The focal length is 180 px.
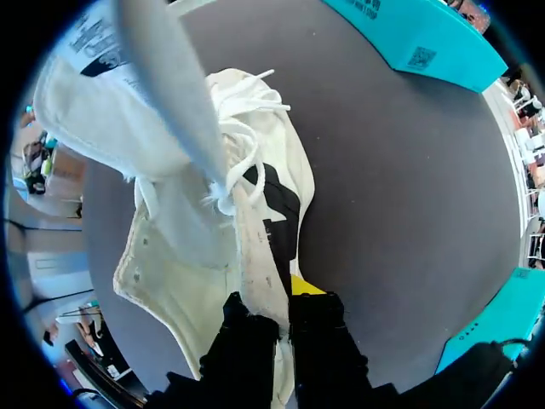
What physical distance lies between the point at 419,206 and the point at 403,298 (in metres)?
0.100

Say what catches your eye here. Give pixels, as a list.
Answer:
- raised tongue (163, 95)

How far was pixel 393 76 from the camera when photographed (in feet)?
0.531

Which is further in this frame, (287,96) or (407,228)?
(287,96)

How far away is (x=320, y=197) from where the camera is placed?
0.161m

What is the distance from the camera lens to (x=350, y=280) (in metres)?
0.152

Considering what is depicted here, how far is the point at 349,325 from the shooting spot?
0.148 meters

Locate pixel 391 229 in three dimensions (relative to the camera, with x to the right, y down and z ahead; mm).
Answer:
(104, 19, 152)

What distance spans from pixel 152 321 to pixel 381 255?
1.010ft

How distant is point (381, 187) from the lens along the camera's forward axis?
0.511 feet

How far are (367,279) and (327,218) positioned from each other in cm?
7.3

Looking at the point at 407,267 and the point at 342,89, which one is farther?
the point at 342,89

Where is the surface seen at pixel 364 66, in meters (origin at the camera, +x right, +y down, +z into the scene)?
(0.108, -0.193, 0.167)

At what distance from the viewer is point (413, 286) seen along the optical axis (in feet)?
0.472

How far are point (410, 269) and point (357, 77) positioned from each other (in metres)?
0.234

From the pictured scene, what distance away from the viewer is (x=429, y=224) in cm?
14.7

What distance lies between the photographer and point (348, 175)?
16.0 cm
